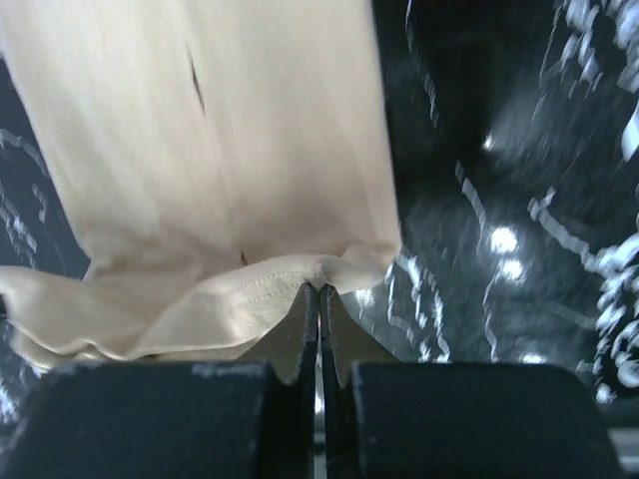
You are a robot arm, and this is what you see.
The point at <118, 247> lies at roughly 26.4 centimetres from the camera.
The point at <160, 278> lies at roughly 24.9 centimetres from the camera.
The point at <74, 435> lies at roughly 3.1 centimetres from the camera.
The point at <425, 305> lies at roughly 22.2 centimetres from the camera.
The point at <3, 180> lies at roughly 28.6 centimetres from the camera.
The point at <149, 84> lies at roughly 21.4 centimetres from the camera.
